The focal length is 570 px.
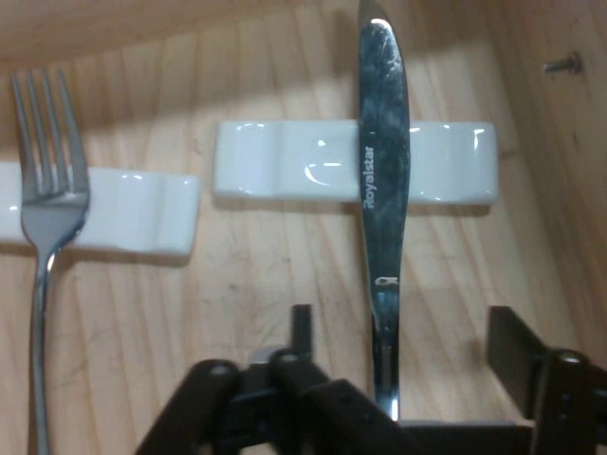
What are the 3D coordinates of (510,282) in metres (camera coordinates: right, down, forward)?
(0.082, 0.022, 0.230)

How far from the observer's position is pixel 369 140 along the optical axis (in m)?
0.229

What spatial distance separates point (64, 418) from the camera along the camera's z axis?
0.762ft

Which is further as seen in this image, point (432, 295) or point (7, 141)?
point (7, 141)

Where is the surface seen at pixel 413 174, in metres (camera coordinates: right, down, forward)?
(0.044, -0.021, 0.231)

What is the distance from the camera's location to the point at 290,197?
235 millimetres

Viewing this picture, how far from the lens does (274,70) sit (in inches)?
9.92

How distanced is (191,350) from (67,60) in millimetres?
139

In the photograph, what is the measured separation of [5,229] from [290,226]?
0.116m

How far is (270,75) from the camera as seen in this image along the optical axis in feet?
0.826

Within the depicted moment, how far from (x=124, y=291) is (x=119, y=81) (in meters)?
0.093

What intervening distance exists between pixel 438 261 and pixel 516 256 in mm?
31

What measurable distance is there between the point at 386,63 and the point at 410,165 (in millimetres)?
42

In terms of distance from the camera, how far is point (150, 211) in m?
0.236

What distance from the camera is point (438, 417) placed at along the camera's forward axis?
0.223 m

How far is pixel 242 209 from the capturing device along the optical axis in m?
0.242

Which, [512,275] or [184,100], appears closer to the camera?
[512,275]

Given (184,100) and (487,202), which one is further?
(184,100)

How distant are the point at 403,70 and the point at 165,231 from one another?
4.59 inches

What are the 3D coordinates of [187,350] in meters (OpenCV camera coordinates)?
(-0.047, 0.050, 0.234)

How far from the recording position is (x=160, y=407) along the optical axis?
9.09 inches
